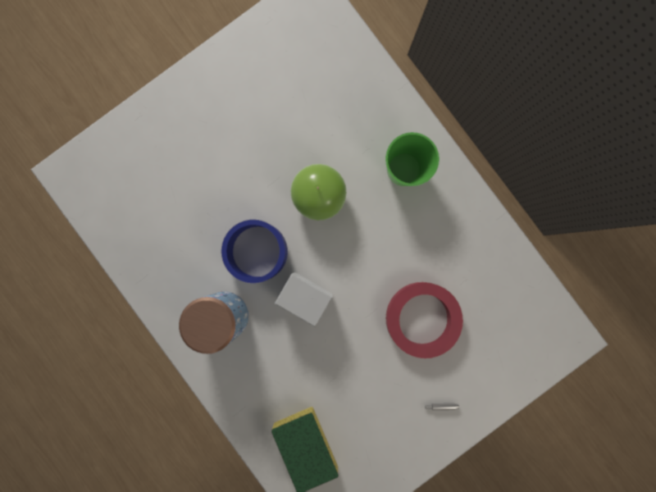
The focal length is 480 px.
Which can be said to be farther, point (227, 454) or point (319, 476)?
point (227, 454)

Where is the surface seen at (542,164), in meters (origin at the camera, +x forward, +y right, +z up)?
(1.304, 0.585, 0.223)

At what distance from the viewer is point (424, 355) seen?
2.301 feet

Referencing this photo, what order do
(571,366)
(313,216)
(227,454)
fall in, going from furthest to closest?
1. (227,454)
2. (571,366)
3. (313,216)

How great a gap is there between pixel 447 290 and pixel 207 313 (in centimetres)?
34.4

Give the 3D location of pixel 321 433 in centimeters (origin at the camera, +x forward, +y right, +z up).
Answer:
(69.2, -1.0, -27.2)

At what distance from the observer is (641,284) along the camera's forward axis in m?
1.59

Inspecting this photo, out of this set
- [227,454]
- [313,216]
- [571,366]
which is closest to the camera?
[313,216]

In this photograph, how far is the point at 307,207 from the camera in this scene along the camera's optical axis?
2.185 feet

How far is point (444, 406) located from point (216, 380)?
0.34 m

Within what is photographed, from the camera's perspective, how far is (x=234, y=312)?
0.63 metres

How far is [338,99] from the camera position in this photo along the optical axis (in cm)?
73.5

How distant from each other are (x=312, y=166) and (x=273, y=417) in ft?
1.25

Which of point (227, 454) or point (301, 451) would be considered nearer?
point (301, 451)

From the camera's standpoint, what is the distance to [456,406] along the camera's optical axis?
0.71 m

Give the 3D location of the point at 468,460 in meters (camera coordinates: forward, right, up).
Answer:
(1.581, 0.465, -0.710)

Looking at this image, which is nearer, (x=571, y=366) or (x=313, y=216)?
(x=313, y=216)

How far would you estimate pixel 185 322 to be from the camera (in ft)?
2.03

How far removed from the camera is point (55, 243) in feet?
5.25

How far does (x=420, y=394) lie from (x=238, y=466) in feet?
3.57

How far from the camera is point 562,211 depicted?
1378 millimetres

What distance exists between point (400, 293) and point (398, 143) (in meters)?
0.22

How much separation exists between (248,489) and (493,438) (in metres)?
0.83
